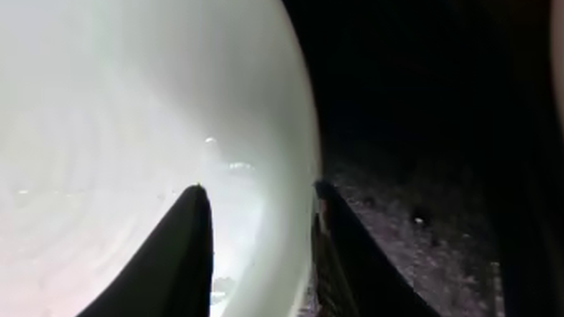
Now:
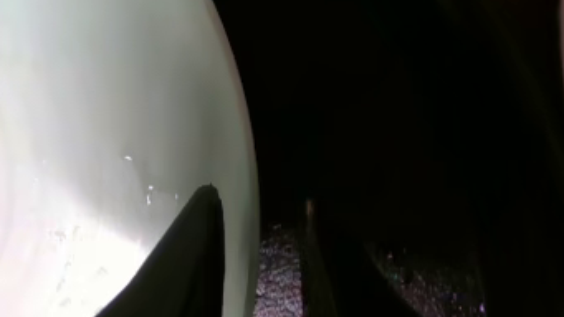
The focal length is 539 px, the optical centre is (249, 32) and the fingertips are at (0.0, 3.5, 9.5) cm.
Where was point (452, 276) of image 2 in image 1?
[470, 242]
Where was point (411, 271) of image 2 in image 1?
[436, 237]
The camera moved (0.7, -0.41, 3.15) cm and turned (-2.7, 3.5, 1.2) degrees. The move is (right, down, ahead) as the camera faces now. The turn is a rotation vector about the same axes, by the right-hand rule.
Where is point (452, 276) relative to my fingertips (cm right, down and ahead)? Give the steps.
Same point in image 1: (470, 242)
Lens distortion: small
Corrected for the turn = (470, 242) rotated by (2.7, -3.5, -1.2) degrees = (433, 205)
Shift in y = 205 - 276 = -71 px
Pixels from centre = 205 - 32 = 173 px
Depth = (focal length × move down - pixels from centre × move ahead) / shift = (539 × (-0.41) - 173 × 3.15) / (-71) = (-220.99 - 544.95) / (-71) = -765.94 / (-71) = 10.8 cm
Right of the camera = (x - centre x) × depth / focal length = (452 - 249) × 10.8 / 539 = 4.1 cm
Down from the camera = (y - centre y) × depth / focal length = (276 - 32) × 10.8 / 539 = 4.9 cm
From the fingertips = (right, down, depth) - fingertips = (4.1, 4.9, 10.8) - (0.0, 3.5, 9.5) = (4.1, 1.4, 1.3) cm
Would the fingertips close on that exact spot? no
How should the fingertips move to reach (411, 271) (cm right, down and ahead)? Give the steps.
Same point in image 1: (436, 237)
Lens distortion: small
Corrected for the turn = (436, 237) rotated by (2.7, -3.5, -1.2) degrees = (401, 201)
Shift in y = 201 - 271 = -70 px
Pixels from centre = 201 - 32 = 169 px
Depth = (focal length × move down - pixels from centre × move ahead) / shift = (539 × (-0.41) - 169 × 3.15) / (-70) = (-220.99 - 532.35) / (-70) = -753.34 / (-70) = 10.8 cm
Right of the camera = (x - centre x) × depth / focal length = (411 - 249) × 10.8 / 539 = 3.2 cm
Down from the camera = (y - centre y) × depth / focal length = (271 - 32) × 10.8 / 539 = 4.8 cm
From the fingertips = (right, down, depth) - fingertips = (3.2, 4.8, 10.8) - (0.0, 3.5, 9.5) = (3.2, 1.3, 1.3) cm
Would the fingertips close on that exact spot? maybe
